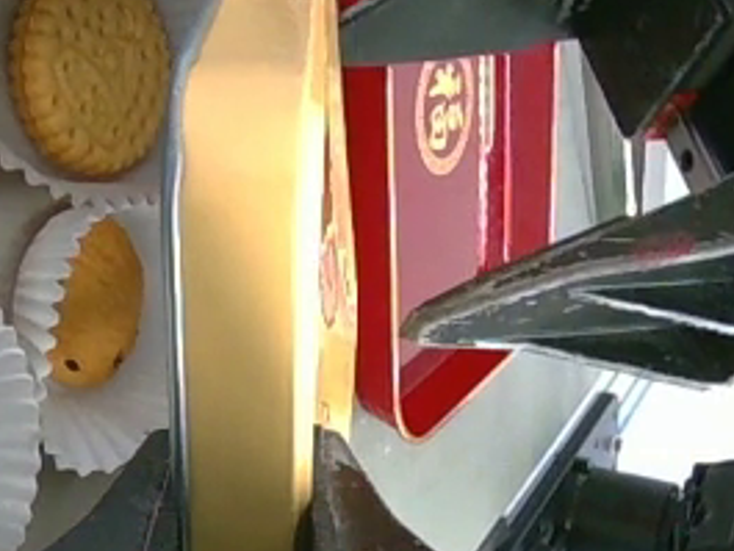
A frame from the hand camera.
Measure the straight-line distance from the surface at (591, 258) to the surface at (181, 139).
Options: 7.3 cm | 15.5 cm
15.5 cm
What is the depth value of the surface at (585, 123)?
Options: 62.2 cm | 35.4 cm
62.2 cm
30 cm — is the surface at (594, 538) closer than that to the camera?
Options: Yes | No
No
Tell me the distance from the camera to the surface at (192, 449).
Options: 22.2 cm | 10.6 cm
10.6 cm
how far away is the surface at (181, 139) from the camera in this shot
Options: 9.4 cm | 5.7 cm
9.4 cm
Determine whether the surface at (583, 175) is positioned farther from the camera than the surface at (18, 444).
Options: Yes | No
Yes
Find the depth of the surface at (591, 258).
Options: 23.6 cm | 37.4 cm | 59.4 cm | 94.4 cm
23.6 cm
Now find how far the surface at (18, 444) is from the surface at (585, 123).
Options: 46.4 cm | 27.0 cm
46.4 cm
